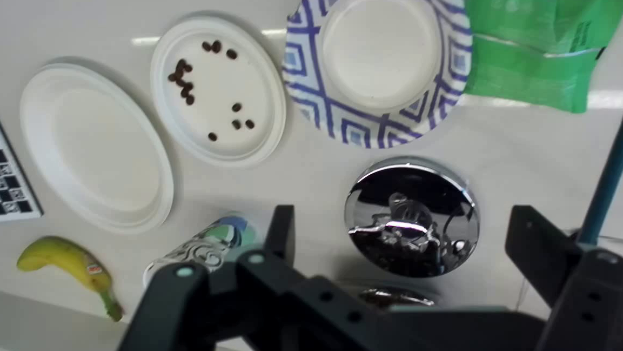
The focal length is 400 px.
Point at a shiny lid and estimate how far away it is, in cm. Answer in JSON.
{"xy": [411, 222], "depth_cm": 37.7}
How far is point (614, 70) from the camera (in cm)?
28.5
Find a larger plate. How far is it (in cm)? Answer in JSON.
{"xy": [100, 142], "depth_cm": 49.3}
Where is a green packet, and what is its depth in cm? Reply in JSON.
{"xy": [549, 45], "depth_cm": 26.8}
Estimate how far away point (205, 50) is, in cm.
38.4
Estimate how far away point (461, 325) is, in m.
0.091
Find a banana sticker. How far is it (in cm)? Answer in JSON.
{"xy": [94, 269], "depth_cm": 58.5}
